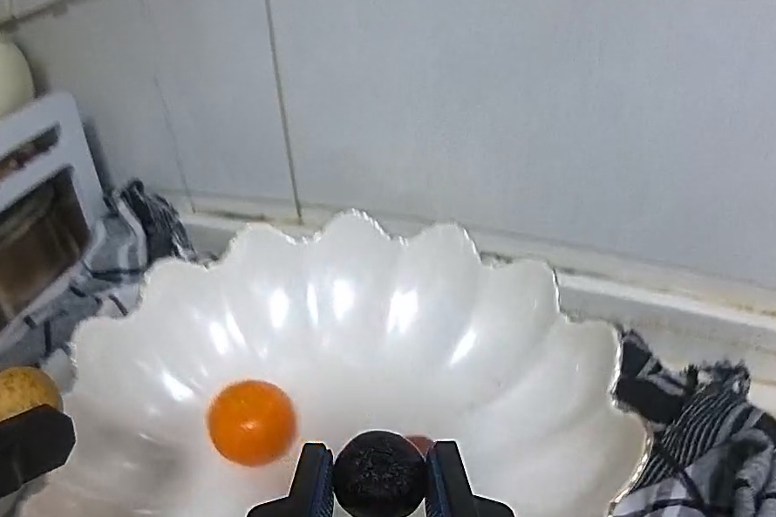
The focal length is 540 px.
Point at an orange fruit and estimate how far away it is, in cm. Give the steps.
Location: (251, 423)
Edge pixels: (207, 423), (296, 423)
Span in pixels = 296 - 207 = 89 px
True span ≈ 4.5 cm
Distance from the camera = focal length * true span / span in pixels = 540 * 4.5 / 89 = 27.3 cm
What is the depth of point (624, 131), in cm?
25.6
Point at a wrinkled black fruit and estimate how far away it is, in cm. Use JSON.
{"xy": [377, 474], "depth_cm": 11.1}
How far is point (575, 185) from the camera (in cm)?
28.9
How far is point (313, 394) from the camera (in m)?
0.305
